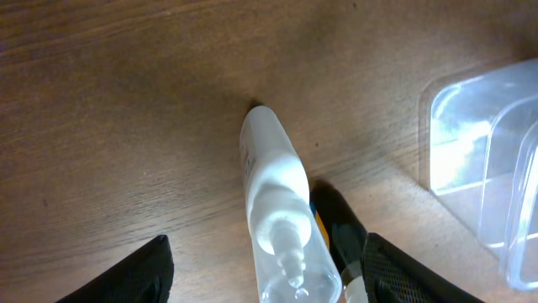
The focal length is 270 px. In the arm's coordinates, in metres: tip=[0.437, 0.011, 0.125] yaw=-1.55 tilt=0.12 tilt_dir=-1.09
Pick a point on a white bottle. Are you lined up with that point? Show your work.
White bottle: pixel (298, 276)
Going straight down, the gripper lands at: (260, 205)
Gap right in the image ≈ 0.011 m
Gap up in the image ≈ -0.011 m
Image right, in the arm's axes = (cos(yaw), sin(yaw)) = (cos(-1.55), sin(-1.55)) = (0.021, -1.000)
Image up, in the arm's axes = (-sin(yaw), cos(yaw)) = (1.000, 0.021)
Move = gap right × image right + gap up × image up = 0.011 × (0.021, -1.000) + (-0.011) × (1.000, 0.021) = (-0.011, -0.011) m
Target = tip + move = (0.437, 0.011) + (-0.011, -0.011) = (0.426, 0.000) m
Length of the move = √((-0.011)² + (-0.011)²) = 0.016 m
Lined up (within 0.02 m)? 0.016 < 0.02, so yes
